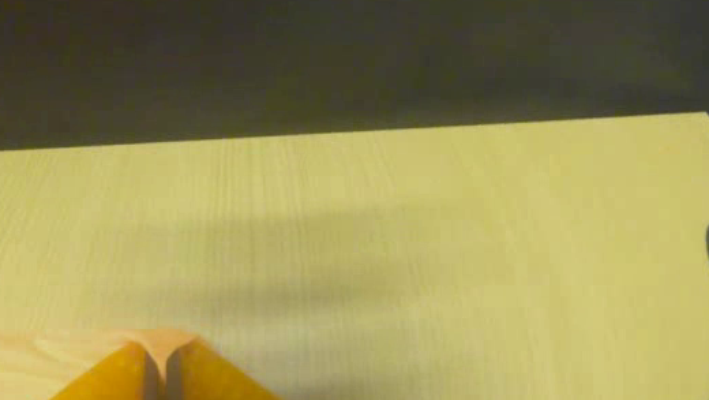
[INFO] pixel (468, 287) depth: 18.8 cm
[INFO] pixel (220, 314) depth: 16.0 cm
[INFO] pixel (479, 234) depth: 20.9 cm
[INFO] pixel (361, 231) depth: 20.1 cm
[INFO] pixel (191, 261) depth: 17.4 cm
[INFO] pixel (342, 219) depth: 20.4 cm
